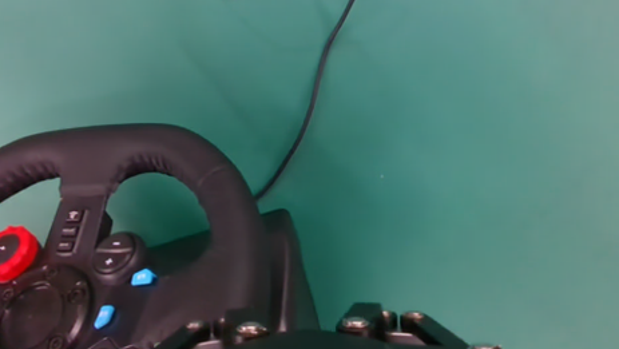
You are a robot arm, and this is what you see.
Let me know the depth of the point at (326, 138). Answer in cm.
47.5 centimeters
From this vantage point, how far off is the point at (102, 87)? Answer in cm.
48.6 centimeters
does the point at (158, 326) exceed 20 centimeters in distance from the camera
yes
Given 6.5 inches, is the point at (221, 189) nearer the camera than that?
no
